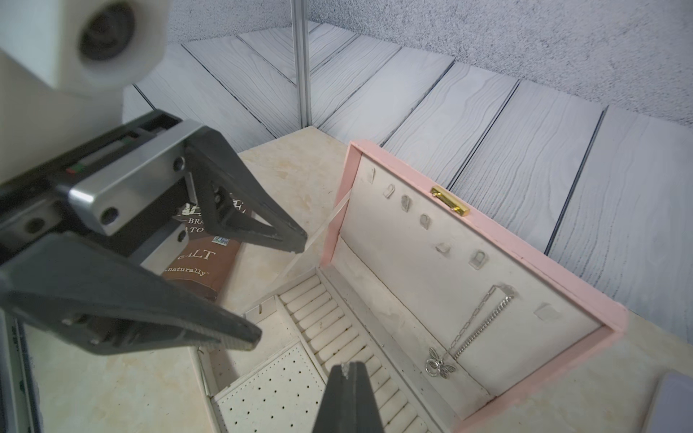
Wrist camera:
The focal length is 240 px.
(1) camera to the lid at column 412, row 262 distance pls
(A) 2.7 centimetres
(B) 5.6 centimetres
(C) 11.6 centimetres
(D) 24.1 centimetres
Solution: (D)
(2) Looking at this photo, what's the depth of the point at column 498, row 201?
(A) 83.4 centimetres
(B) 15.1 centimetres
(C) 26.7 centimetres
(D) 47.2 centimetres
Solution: (D)
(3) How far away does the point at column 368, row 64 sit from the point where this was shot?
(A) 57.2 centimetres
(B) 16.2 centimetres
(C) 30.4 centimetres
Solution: (A)
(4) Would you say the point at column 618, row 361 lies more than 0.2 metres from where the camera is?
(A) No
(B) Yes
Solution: (B)
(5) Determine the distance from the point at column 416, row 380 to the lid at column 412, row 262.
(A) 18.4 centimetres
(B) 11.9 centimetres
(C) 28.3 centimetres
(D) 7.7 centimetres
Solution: (B)
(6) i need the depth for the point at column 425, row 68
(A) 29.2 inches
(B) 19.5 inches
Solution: (B)
